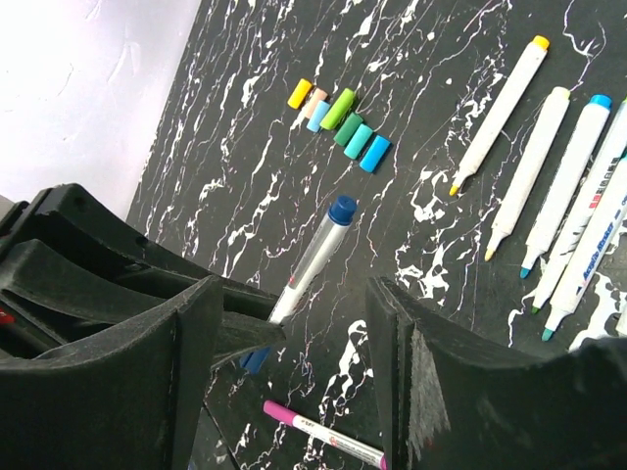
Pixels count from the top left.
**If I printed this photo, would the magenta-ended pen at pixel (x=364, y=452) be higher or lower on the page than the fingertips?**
In the photo, the magenta-ended pen at pixel (x=364, y=452) appears lower than the fingertips.

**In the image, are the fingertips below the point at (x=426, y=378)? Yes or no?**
No.

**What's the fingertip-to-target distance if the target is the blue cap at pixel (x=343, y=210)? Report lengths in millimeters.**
Around 34 millimeters, I'd say.

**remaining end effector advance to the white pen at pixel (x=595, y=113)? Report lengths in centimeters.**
10.6 centimeters from the fingertips.

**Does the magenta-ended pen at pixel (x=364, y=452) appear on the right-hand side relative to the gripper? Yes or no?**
Yes.

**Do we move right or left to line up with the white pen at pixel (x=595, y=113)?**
Right.

